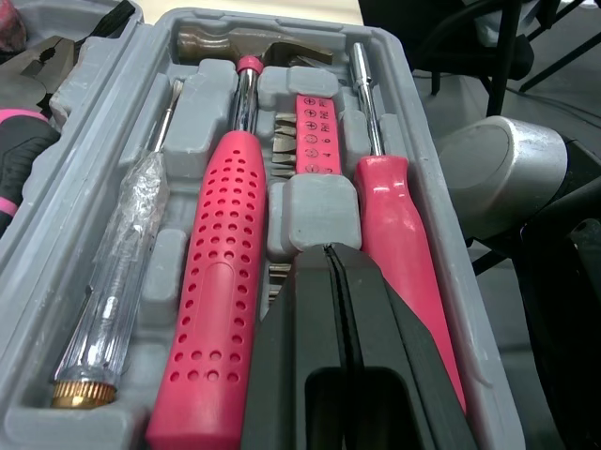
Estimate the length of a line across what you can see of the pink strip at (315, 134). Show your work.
True span ≈ 1.6 cm
Endpoints: (297, 134), (337, 134)
Span in the image = 337 - 297 = 40 px
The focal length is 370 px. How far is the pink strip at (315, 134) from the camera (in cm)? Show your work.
Depth = focal length × true span / span in the image = 370 × 1.6 / 40 = 14.8 cm
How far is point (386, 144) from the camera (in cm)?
14.4
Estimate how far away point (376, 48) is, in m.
0.19
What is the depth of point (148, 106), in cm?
13.9
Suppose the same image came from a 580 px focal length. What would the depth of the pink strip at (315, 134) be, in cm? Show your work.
Depth = focal length × true span / span in the image = 580 × 1.6 / 40 = 23.2 cm
